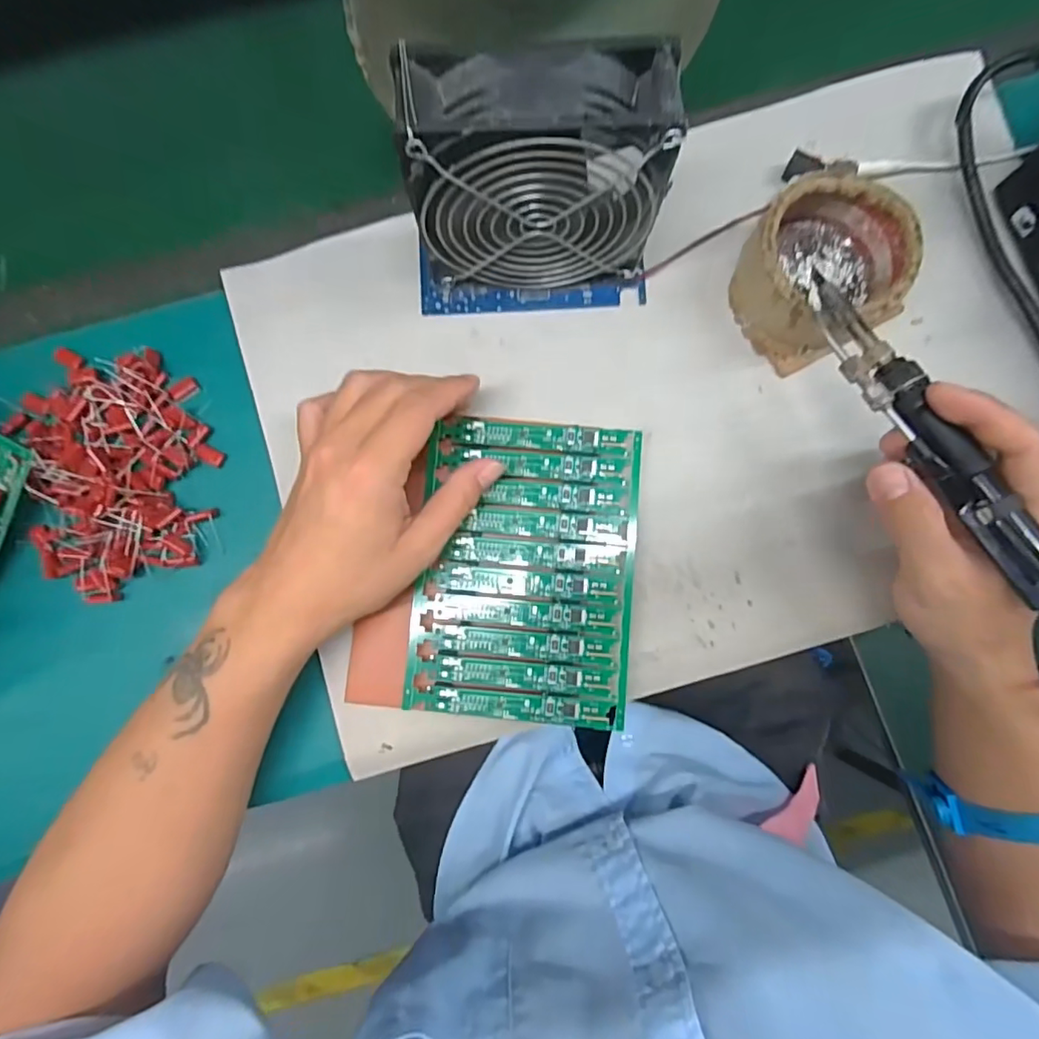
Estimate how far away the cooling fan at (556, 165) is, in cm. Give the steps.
Edges: (396, 133), (686, 133)
True size ≈ 14.7 cm
Apparent size = 686 - 396 = 290 px
Focal length ≈ 560 px
Distance from the camera = focal length · true size / apparent size = 560 · 14.7 / 290 = 28.4 cm
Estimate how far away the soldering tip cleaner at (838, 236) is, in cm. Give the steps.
Edges: (733, 316), (916, 212)
True size ≈ 11.8 cm
Apparent size = √((916 - 733)² + (316 - 212)²) = 210 px
Distance from the camera = focal length · true size / apparent size = 560 · 11.8 / 210 = 31.5 cm
